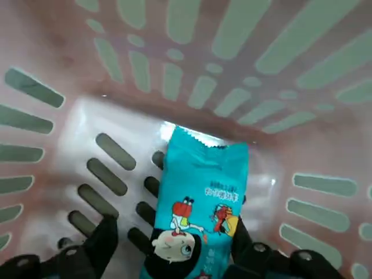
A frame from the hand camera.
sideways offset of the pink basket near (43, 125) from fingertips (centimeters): left: 7.3
